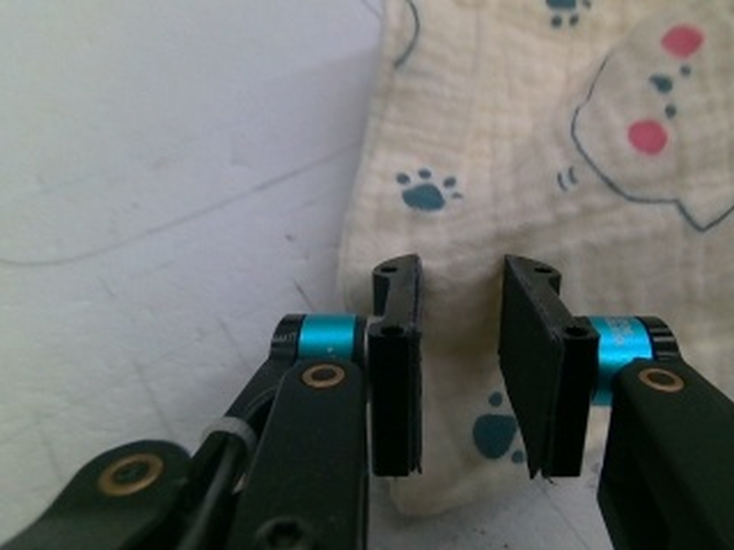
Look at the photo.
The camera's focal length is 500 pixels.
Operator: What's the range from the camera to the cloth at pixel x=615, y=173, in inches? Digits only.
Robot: 4.5
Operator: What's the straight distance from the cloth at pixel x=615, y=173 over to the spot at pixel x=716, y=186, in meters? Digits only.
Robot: 0.024
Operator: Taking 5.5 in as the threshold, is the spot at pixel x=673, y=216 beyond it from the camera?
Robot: No
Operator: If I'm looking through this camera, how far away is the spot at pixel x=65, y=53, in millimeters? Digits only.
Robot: 160
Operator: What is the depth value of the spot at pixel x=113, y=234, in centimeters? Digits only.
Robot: 13.0
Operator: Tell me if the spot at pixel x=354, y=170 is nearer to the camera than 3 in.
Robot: No
